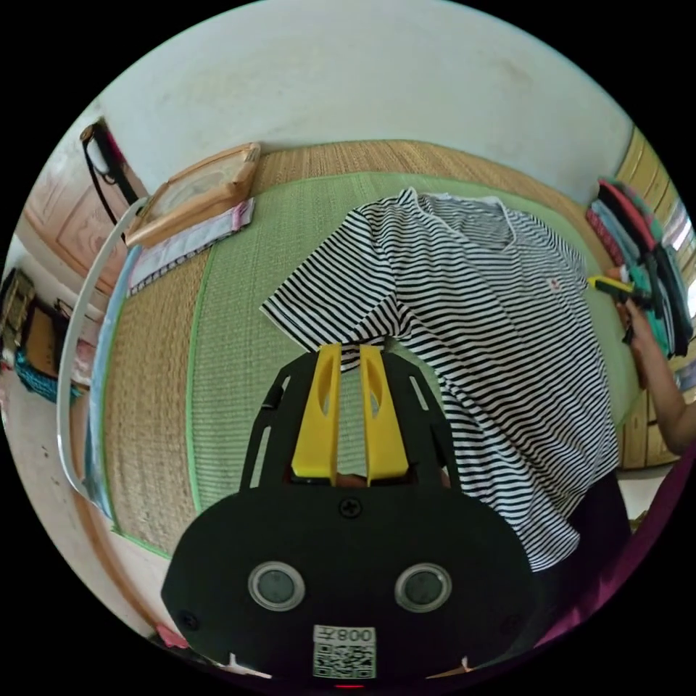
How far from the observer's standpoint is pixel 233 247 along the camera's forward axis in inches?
15.32

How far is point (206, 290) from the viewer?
1.171ft

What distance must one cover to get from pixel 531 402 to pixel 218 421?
1.829ft

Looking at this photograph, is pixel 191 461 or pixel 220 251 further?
pixel 220 251

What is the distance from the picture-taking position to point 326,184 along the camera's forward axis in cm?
44.7

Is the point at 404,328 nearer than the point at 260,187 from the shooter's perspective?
Yes

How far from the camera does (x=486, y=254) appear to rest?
381mm

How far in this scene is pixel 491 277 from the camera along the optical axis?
14.60 inches

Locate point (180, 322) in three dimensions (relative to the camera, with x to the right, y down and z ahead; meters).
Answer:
(-0.364, -0.070, 0.342)

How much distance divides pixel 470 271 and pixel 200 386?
569 millimetres

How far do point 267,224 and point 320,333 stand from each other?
326 millimetres

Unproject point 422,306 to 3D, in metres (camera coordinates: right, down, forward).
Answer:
(0.122, -0.085, 0.334)

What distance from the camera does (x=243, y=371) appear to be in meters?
0.32

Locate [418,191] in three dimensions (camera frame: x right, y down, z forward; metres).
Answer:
(0.188, -0.457, 0.441)

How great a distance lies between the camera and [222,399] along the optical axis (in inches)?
11.90

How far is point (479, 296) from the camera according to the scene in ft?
1.14

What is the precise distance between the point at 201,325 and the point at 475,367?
1.667 ft

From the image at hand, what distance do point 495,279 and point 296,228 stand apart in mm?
459

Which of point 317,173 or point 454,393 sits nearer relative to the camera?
point 454,393

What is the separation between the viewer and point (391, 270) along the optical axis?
351mm

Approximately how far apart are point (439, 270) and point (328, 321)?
0.782 ft
